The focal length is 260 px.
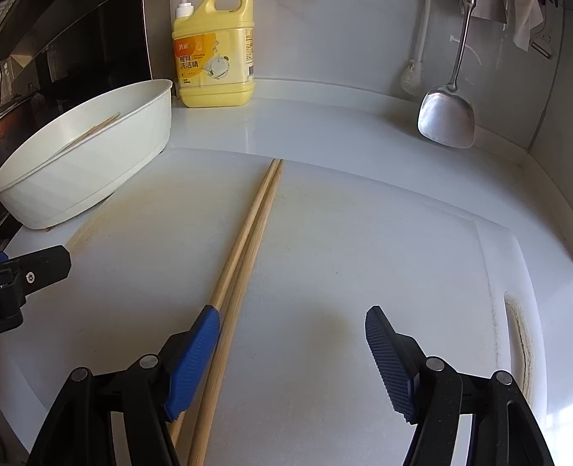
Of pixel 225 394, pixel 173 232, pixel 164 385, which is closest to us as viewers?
pixel 164 385

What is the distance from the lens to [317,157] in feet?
0.869

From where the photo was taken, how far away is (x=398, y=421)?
0.089 m

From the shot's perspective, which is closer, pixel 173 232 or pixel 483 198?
pixel 173 232

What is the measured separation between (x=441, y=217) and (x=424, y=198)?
0.027m

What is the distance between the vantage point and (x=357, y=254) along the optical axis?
0.162 meters

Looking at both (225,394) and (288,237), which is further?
(288,237)

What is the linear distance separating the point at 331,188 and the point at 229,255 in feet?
0.345

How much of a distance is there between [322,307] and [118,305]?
0.124 meters

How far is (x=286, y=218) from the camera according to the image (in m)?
0.184

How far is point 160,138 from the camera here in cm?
25.9

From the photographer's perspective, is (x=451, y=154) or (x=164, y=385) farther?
(x=451, y=154)

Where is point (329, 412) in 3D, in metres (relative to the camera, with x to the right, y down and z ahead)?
(0.019, 0.081, 0.095)

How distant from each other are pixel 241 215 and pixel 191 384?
0.426ft

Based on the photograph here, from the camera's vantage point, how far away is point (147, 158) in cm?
24.8

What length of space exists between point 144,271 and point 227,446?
117mm

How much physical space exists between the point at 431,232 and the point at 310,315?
12.1 cm

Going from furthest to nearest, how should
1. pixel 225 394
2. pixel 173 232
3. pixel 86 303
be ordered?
pixel 173 232
pixel 86 303
pixel 225 394

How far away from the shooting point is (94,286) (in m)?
0.139

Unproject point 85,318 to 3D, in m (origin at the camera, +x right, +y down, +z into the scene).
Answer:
(-0.131, 0.052, 0.122)

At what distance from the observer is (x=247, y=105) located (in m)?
0.405

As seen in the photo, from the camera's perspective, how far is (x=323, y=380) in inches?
4.19

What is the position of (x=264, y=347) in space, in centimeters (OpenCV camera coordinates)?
(-1.1, 5.6, 11.8)
